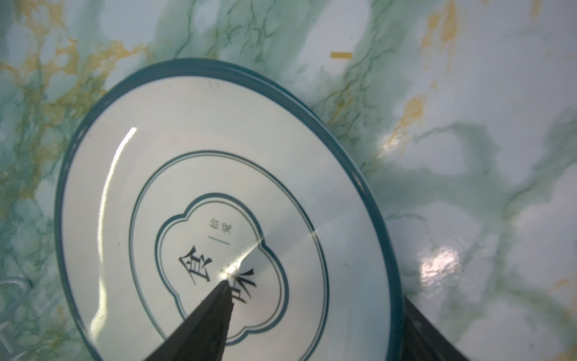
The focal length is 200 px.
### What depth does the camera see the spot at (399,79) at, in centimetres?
8.5

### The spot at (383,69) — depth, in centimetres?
8.6

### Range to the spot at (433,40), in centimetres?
8.0

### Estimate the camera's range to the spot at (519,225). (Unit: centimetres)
8.1

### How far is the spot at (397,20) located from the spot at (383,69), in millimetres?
18

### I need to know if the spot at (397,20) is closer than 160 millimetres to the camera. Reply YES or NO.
YES

